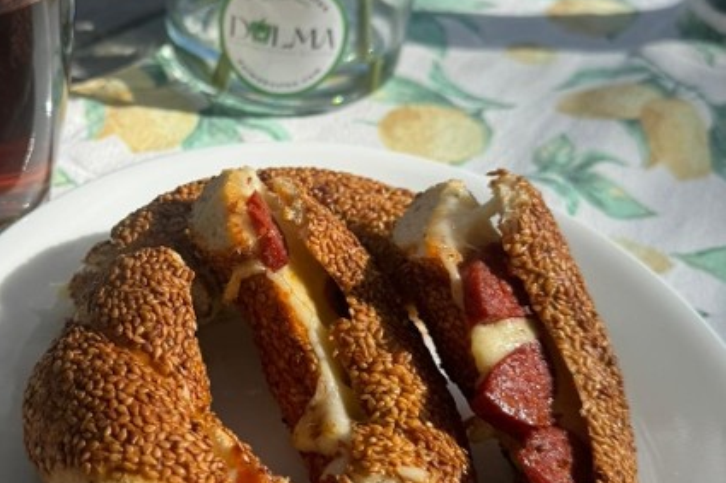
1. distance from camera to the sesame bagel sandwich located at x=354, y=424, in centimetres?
Maybe 34.6 centimetres.
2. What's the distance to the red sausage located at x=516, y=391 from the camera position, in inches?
Close to 13.7 inches.
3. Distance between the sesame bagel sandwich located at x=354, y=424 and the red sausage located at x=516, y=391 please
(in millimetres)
I'd say 34 millimetres.
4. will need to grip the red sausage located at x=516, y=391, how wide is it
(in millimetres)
My estimate is 20 millimetres.
